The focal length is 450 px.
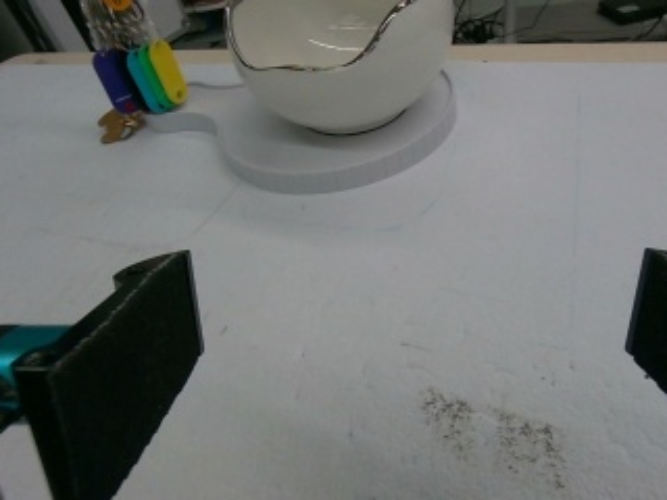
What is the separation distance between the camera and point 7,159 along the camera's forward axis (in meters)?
0.40

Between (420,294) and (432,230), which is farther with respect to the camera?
(432,230)

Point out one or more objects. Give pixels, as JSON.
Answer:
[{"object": "white bowl", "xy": [340, 63]}]

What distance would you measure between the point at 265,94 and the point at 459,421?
0.651ft

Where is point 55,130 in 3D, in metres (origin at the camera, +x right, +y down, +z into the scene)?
(-0.246, -0.107, 0.418)

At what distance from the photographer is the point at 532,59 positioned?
1.160 ft

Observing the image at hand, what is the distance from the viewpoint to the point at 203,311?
22.5cm

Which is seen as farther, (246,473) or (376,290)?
(376,290)

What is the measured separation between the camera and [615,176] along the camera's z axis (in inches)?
9.14

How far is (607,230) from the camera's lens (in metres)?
0.21

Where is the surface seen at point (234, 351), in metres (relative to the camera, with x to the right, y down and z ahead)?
(-0.044, 0.045, 0.205)

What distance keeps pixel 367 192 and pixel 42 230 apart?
0.21 metres

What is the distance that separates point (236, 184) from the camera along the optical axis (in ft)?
0.98

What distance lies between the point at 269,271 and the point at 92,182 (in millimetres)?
185

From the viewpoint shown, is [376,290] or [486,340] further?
[376,290]

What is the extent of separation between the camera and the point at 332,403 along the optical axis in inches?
6.99

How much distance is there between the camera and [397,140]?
272mm

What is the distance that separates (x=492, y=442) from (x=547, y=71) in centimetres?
28.1
